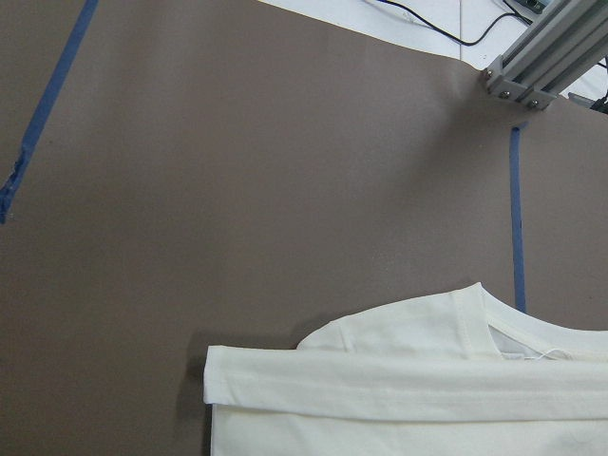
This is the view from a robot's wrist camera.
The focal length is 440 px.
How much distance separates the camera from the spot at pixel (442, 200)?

38.4 centimetres.

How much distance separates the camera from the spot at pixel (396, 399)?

31.3 centimetres.

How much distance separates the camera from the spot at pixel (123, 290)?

29.3 centimetres.

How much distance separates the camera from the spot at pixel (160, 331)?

29.0 centimetres.

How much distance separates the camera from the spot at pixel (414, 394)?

31.7 centimetres.

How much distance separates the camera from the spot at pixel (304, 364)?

30.4 centimetres.

